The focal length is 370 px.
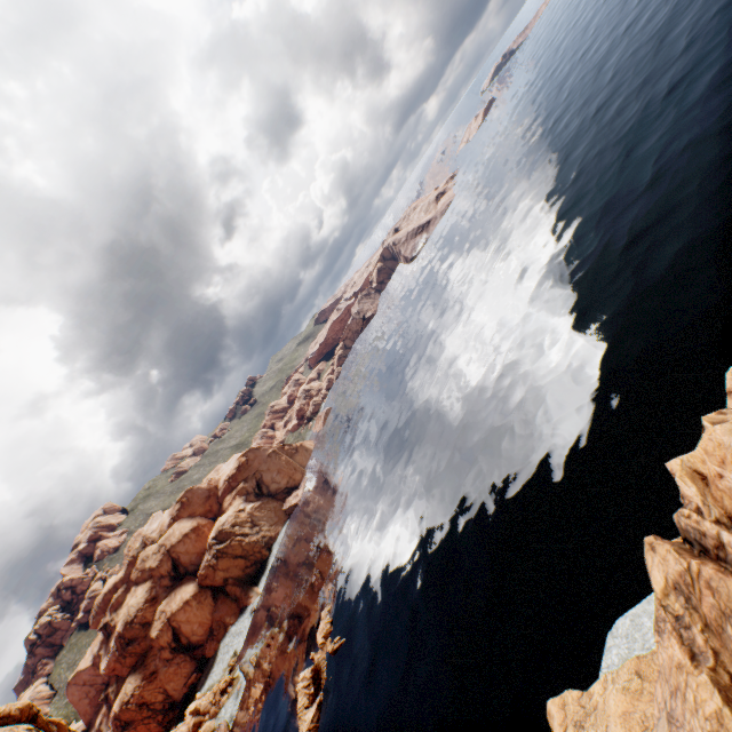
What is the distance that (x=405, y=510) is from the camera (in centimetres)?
5125

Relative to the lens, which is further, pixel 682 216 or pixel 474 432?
pixel 474 432

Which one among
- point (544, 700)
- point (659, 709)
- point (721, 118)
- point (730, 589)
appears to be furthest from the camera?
point (721, 118)

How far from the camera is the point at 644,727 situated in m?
15.2

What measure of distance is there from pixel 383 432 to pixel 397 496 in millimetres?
19910

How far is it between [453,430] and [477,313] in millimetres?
24243

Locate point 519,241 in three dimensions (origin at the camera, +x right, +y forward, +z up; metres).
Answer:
(27.82, 66.19, 22.44)

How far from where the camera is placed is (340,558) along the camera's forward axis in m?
60.9

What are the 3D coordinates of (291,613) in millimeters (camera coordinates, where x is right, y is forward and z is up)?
(-13561, 66250, -44822)

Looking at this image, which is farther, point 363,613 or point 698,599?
point 363,613

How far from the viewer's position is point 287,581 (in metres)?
76.4

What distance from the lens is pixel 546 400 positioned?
1522 inches

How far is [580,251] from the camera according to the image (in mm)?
48000

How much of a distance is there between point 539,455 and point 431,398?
28499 mm

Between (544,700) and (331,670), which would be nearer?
(544,700)

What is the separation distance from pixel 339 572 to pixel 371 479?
15.8 meters

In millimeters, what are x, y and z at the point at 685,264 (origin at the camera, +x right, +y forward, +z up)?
(28441, 32562, 9006)

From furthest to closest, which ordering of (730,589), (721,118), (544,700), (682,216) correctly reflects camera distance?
(721,118) → (682,216) → (544,700) → (730,589)

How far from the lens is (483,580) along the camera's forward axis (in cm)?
3338

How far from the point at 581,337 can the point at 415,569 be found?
105 ft

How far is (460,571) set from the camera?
3641 cm

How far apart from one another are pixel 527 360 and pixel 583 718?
3326 centimetres

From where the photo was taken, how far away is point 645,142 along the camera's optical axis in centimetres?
4834
